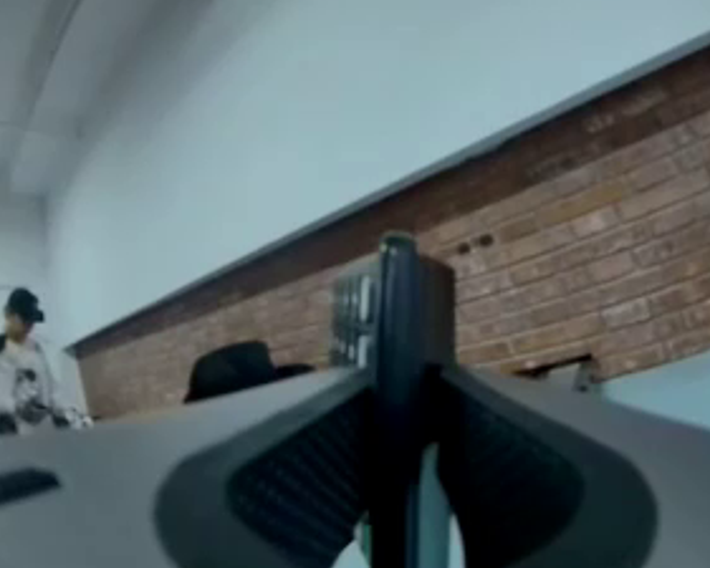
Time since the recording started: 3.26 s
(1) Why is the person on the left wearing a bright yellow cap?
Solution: The cap that person is wearing is actually dark, not bright yellow.
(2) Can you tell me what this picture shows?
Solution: A gripper's two jaws are closed around a thin dark upright object in a room with a pale upper wall and brickwork below, while a person in a cap is off to the left.
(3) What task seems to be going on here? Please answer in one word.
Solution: Gripping
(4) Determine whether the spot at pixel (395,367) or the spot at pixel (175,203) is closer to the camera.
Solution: The spot at pixel (395,367)
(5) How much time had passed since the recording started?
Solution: 3.26 seconds had passed since the recording started.
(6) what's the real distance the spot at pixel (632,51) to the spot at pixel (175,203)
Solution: Approx. 178.8 centimetres
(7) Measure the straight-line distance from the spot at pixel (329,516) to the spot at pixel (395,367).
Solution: Approx. 4.0 centimetres
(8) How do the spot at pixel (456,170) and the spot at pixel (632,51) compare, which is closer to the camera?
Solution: The spot at pixel (632,51)
